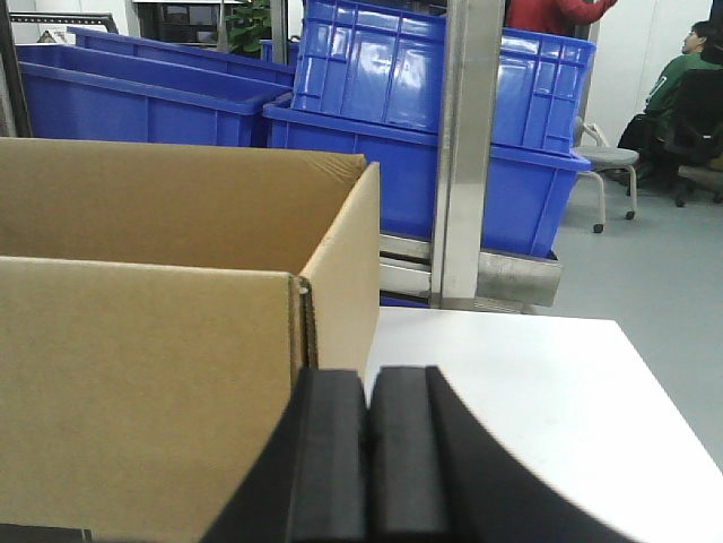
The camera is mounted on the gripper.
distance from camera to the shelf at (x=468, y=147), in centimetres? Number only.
72.8

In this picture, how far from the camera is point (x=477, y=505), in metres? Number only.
0.067

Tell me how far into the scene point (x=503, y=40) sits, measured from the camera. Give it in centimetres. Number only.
77.9

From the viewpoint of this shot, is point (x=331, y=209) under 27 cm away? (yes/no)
no

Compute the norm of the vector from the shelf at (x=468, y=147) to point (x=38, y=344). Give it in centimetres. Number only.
58.3

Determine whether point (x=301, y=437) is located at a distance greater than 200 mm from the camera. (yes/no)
no

